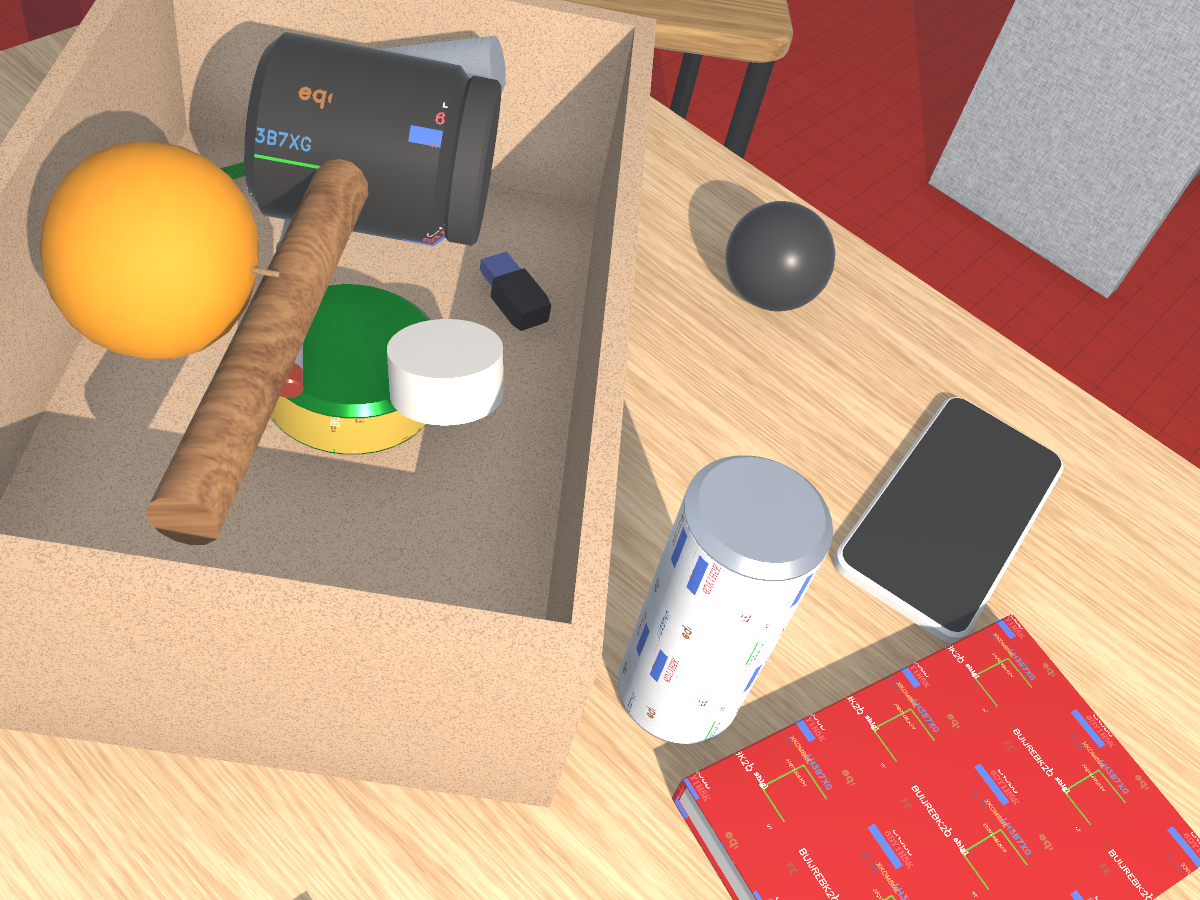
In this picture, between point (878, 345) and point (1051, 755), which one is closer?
point (1051, 755)

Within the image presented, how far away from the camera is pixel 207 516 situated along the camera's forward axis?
400mm

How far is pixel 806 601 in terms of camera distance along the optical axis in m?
0.56

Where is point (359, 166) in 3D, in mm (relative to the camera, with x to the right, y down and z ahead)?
(-106, -125, 532)

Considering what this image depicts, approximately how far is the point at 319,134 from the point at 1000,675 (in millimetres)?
381

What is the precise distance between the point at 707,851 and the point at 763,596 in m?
0.13

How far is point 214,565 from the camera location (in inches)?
20.17

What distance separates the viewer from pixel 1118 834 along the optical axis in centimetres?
48.7

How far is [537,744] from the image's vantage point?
1.418 feet

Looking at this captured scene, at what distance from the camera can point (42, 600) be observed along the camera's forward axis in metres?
0.38

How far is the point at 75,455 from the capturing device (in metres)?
0.54

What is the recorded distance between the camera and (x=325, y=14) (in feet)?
2.05

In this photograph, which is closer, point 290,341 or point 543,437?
point 290,341

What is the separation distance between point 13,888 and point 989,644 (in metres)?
0.40

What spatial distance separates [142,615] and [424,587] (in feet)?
0.51

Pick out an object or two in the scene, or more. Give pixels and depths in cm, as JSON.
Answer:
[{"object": "can", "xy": [722, 595], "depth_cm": 41.2}, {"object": "cylinder", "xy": [445, 371], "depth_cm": 50.9}]

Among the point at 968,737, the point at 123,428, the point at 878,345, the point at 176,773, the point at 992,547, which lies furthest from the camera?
the point at 878,345

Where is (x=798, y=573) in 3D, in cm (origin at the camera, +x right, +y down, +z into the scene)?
(6.7, 4.1, 40.3)
